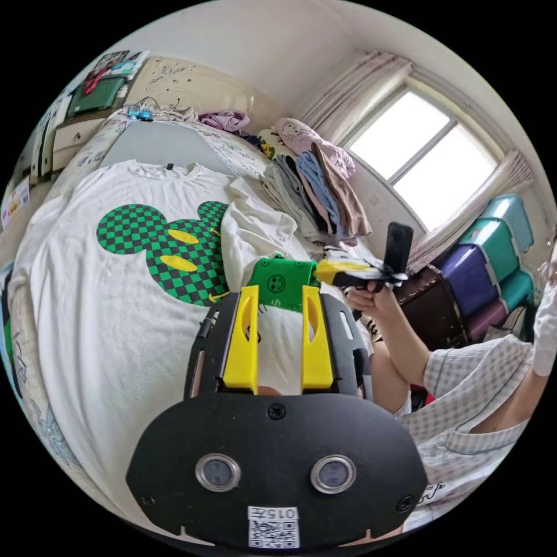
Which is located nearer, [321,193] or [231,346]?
[231,346]

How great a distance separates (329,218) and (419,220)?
1.439m

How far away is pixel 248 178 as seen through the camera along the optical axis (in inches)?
23.90

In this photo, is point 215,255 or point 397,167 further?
point 397,167

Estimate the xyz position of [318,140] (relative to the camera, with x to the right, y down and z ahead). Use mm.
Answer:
(326, -1190, 1020)

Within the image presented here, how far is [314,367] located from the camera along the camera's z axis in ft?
0.216

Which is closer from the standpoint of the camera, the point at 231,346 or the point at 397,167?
the point at 231,346

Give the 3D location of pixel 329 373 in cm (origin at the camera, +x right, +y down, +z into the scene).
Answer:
(2.2, 3.9, 6.3)

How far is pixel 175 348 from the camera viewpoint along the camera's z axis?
0.514 ft

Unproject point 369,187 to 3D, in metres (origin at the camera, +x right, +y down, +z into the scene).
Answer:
(0.989, -1.057, 1.440)

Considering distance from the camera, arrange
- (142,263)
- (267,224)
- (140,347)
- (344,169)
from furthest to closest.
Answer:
(344,169)
(267,224)
(142,263)
(140,347)

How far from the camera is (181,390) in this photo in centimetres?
13.3

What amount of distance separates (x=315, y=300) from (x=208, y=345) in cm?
6.9

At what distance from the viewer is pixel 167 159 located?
0.361 meters

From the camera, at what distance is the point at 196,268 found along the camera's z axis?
238 mm

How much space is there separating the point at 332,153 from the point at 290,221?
1.005 m

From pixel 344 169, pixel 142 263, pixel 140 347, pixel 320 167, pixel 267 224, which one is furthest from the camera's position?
pixel 344 169

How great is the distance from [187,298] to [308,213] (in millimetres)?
537

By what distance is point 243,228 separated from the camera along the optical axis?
0.363 meters

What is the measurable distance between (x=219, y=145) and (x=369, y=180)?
1549 mm

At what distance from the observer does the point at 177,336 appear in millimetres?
166

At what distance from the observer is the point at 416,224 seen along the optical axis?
4.059 feet

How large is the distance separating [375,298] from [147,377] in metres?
0.360
